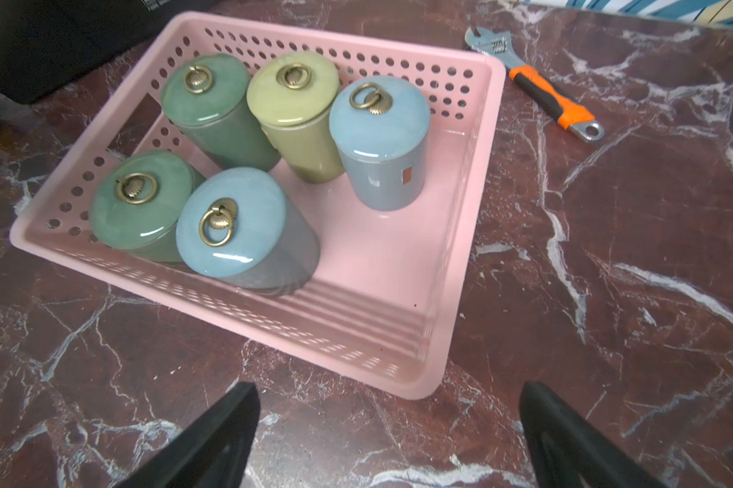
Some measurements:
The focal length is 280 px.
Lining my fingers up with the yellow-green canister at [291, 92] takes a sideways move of 7.9 cm to the left.
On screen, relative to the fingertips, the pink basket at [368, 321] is higher.
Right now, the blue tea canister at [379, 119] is 17.4 cm from the gripper tips.
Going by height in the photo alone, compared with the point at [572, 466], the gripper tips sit higher.
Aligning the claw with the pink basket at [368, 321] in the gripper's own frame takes 1.9 cm to the left and 8.6 cm down.
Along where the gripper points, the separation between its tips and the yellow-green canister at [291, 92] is 18.4 cm.
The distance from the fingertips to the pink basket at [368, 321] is 15.6 cm.
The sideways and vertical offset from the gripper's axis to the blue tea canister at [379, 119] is 0.8 cm to the left and 6.9 cm up.
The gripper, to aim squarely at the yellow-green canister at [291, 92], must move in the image up.
